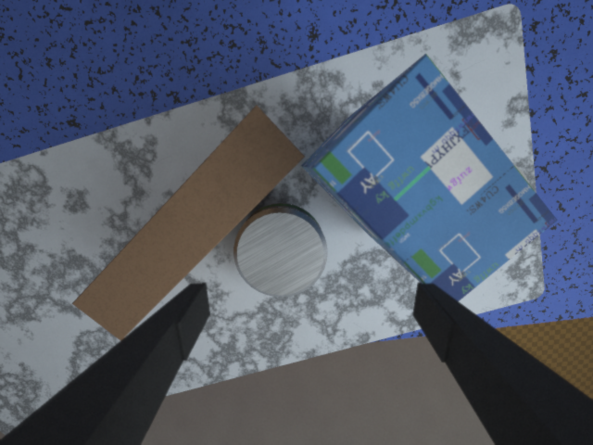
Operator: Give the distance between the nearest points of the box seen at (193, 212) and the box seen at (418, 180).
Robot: about 0.5 cm
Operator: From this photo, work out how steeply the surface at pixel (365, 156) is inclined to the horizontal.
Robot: about 0°
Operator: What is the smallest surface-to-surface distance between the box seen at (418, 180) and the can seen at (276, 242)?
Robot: about 2.6 cm
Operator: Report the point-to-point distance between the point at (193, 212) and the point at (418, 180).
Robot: about 13.0 cm
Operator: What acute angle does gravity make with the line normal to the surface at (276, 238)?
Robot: about 0°
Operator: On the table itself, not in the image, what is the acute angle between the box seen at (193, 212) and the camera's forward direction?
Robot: about 50°
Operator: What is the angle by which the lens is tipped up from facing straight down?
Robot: about 13°
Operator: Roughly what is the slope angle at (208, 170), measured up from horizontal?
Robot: about 0°
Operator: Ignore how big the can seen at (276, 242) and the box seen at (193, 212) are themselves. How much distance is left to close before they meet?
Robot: about 0.4 cm
